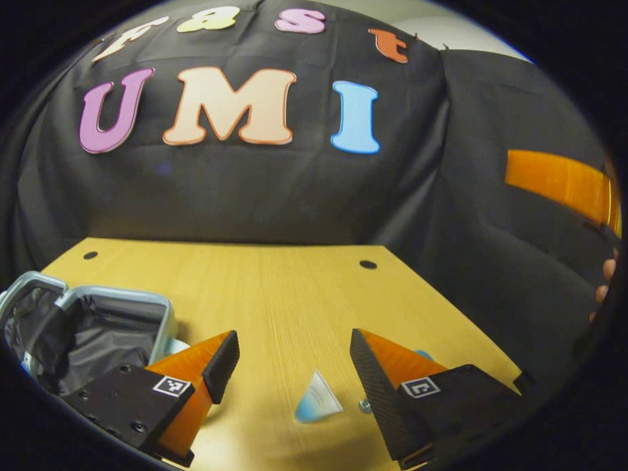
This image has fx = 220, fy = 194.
Any desk in view?
Answer: Yes.
Camera-to-point <399, 376> range? In m, please.
Answer: 0.074 m.
